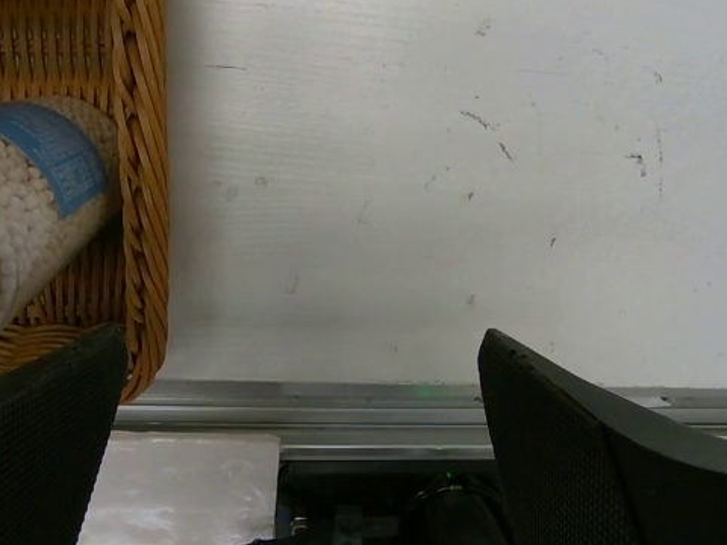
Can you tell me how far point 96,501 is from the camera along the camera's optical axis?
0.314 m

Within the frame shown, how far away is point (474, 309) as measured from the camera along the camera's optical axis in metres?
0.312

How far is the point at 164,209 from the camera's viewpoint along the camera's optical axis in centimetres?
21.0

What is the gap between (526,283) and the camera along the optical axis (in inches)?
12.25

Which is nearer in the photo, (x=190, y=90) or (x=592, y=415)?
(x=592, y=415)

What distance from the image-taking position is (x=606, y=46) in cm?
27.3

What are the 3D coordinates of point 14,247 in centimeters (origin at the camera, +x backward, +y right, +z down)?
(-13.7, -8.4, -0.6)

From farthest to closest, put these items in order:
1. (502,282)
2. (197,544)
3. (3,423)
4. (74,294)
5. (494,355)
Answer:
(197,544) > (502,282) > (74,294) > (494,355) > (3,423)

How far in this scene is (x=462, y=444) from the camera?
34.8cm

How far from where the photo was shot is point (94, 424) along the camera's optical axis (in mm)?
127

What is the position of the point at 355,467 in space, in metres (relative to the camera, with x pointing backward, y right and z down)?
(-0.333, -0.005, 0.110)

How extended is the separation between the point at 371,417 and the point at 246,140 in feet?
0.544

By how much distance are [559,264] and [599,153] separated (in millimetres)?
57

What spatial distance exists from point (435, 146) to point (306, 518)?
0.222 metres

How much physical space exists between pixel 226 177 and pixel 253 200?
0.016 m

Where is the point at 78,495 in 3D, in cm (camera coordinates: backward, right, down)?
(-11.8, -5.9, 4.6)

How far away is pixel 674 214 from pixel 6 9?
320 mm

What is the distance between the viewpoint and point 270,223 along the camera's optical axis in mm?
279

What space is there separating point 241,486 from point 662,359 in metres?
0.246

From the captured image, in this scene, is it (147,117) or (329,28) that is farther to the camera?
(329,28)

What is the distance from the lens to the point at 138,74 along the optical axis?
7.59 inches

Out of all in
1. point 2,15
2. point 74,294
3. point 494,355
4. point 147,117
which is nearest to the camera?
point 494,355
